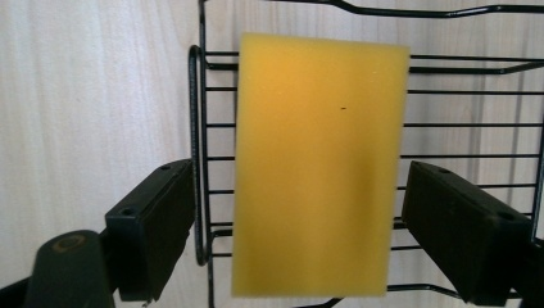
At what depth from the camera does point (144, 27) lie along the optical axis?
0.540 feet

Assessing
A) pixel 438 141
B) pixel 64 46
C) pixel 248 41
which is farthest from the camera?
pixel 438 141

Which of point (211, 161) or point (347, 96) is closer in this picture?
point (347, 96)

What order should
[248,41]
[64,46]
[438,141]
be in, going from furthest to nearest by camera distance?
[438,141], [64,46], [248,41]

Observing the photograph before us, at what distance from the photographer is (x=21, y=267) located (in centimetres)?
17.6

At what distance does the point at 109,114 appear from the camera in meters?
0.169

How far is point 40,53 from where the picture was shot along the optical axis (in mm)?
162

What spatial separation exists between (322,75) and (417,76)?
0.352 feet

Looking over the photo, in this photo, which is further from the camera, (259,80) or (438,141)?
(438,141)

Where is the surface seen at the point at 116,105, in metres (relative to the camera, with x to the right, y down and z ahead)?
(-0.094, -0.030, 0.169)

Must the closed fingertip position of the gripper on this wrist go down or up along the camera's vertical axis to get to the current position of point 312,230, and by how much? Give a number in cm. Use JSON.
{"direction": "down", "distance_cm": 2.3}

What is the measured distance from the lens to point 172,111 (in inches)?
6.76

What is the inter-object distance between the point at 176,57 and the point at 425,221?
156 millimetres

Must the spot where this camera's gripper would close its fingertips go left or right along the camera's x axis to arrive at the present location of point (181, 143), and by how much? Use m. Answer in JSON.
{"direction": "left", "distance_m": 0.065}

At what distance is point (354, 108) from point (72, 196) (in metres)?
0.175

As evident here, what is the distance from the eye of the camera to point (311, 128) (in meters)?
0.111

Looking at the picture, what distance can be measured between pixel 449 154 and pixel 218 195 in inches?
6.28

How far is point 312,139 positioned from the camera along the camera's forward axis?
0.111 meters

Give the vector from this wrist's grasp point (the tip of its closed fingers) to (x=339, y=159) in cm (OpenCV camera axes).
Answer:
(1.9, -0.6, 0.1)

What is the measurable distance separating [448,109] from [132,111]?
20.5 cm

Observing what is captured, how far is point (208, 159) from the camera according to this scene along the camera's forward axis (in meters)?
0.175

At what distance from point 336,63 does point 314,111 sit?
2.0 centimetres

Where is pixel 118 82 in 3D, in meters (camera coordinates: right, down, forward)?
(-0.092, -0.043, 0.167)

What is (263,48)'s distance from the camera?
0.349 ft

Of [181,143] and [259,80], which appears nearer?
[259,80]

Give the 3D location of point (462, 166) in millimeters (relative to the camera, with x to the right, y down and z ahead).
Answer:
(134, 8, 193)

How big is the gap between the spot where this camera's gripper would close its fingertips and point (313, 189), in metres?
0.010
